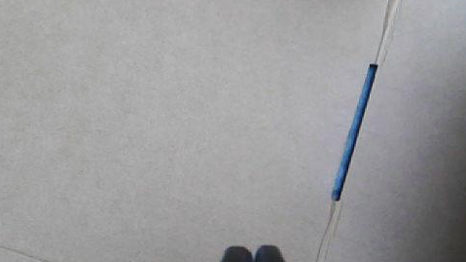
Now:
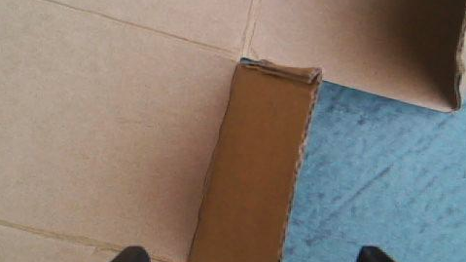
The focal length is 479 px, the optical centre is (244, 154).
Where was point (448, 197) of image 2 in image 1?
out of view
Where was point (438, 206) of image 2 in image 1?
out of view
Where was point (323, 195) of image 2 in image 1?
out of view
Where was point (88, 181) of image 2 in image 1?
out of view
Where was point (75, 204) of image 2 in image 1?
out of view
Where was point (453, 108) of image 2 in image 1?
out of view
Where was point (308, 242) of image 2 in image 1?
out of view
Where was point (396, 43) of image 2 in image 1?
out of view
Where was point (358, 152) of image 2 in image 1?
out of view
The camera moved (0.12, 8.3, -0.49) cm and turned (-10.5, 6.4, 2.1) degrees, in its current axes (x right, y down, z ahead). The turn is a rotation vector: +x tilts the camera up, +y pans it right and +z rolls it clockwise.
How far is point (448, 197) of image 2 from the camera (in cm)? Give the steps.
In image 1: out of view, so can't triangulate
Depth ≈ 23.1 cm
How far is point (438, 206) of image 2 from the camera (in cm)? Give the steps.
In image 1: out of view, so can't triangulate
Depth ≈ 23.1 cm
